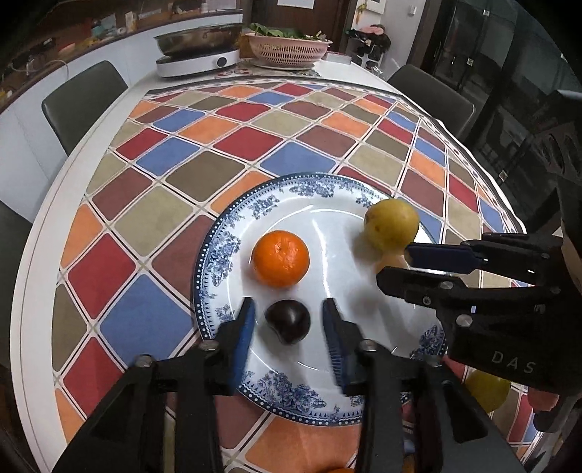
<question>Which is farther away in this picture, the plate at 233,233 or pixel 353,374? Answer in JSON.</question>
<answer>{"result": "plate at 233,233"}</answer>
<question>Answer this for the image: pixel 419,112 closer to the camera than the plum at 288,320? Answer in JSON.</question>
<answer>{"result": false}</answer>
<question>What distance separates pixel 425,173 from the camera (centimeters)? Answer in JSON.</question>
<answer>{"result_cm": 27.9}</answer>
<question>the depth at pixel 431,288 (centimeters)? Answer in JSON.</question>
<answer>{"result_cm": 9.6}</answer>
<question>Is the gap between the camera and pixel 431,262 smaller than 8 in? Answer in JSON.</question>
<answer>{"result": true}</answer>
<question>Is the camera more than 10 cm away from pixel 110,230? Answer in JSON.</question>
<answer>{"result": true}</answer>
